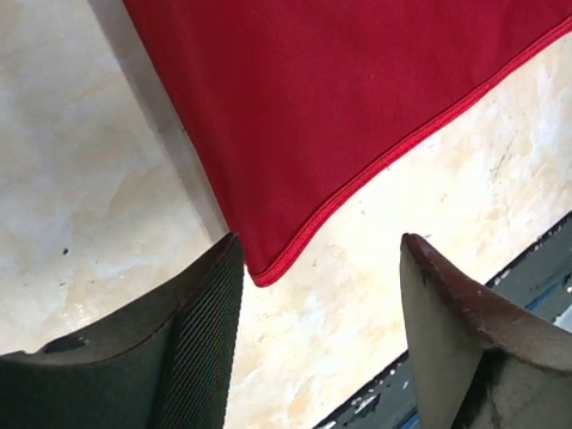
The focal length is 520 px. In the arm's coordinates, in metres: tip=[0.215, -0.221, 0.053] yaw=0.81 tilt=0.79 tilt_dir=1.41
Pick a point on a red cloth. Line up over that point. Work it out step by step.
Red cloth: pixel (337, 12)
Where the gripper would land: (251, 199)
Error right in the picture ≈ 0.036 m
Error up in the picture ≈ 0.058 m
Picture right, in the arm's axes = (cos(yaw), sin(yaw)) = (cos(0.81), sin(0.81)) = (0.689, 0.724)
Picture up, in the arm's axes = (-sin(yaw), cos(yaw)) = (-0.724, 0.689)
Move = error right * picture right + error up * picture up = 0.036 * (0.689, 0.724) + 0.058 * (-0.724, 0.689) = (-0.017, 0.066) m
Goal = tip + move = (0.215, -0.221) + (-0.017, 0.066) = (0.198, -0.155) m
Distance to move = sqrt((-0.017)^2 + 0.066^2) = 0.068 m
Lined up before the move (within 0.02 m)? 0.068 >= 0.02, so no
